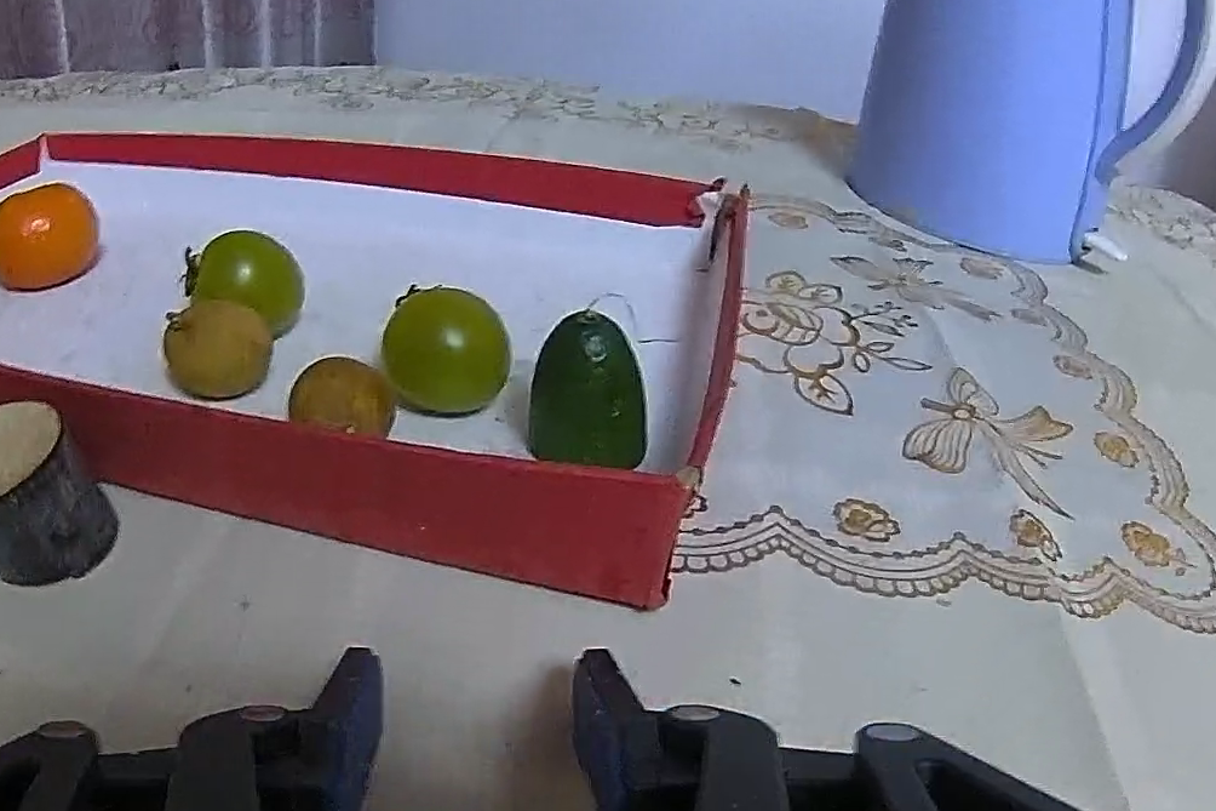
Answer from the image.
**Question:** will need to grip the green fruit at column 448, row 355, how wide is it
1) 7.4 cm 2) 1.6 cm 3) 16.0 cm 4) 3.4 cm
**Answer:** 4) 3.4 cm

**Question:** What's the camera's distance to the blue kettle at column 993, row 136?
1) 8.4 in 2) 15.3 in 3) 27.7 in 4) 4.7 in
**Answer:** 2) 15.3 in

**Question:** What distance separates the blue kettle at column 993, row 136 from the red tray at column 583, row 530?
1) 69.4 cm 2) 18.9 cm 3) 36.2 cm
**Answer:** 3) 36.2 cm

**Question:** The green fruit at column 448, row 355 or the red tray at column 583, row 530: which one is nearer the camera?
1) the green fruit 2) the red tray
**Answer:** 2) the red tray

